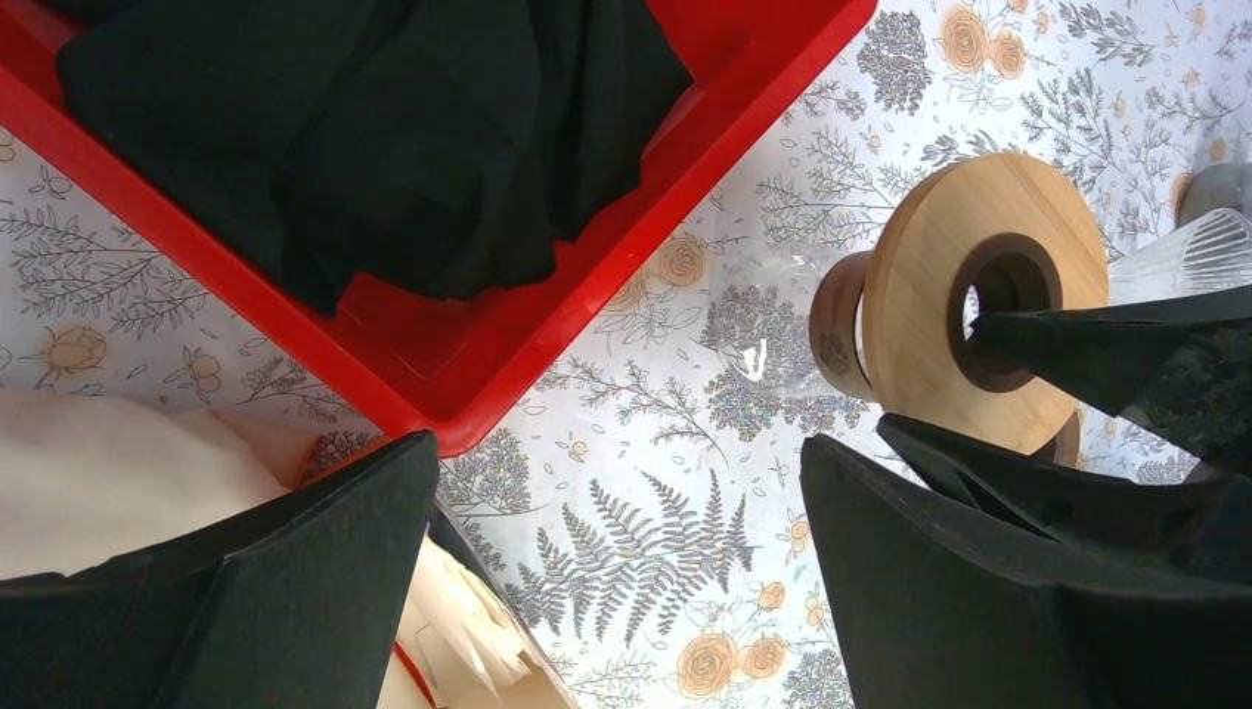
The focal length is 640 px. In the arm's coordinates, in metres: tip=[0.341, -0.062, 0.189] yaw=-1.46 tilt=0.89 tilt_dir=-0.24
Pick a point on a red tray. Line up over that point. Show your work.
Red tray: at (431, 362)
Spot straight below the gripper: (520, 396)
Error right in the image ≈ -0.025 m
Error up in the image ≈ 0.009 m
Image right, in the arm's axes = (cos(yaw), sin(yaw)) = (cos(-1.46), sin(-1.46)) = (0.111, -0.994)
Image up, in the arm's axes = (-sin(yaw), cos(yaw)) = (0.994, 0.111)
Move = error right × image right + error up × image up = -0.025 × (0.111, -0.994) + 0.009 × (0.994, 0.111) = (0.006, 0.026) m
Target = tip + move = (0.341, -0.062) + (0.006, 0.026) = (0.347, -0.036) m
Length of the move = √(0.006² + 0.026²) = 0.027 m
Lined up to begin with (within 0.02 m)? 0.027 ≥ 0.02, so no
